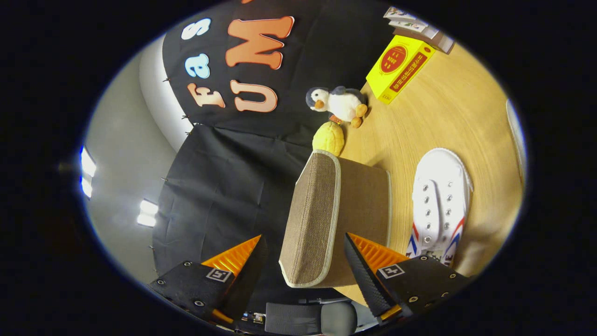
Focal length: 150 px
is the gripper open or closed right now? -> open
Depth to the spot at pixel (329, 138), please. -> 0.574 meters
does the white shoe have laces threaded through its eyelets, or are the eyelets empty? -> the eyelets look empty
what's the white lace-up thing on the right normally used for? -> wearing on a foot
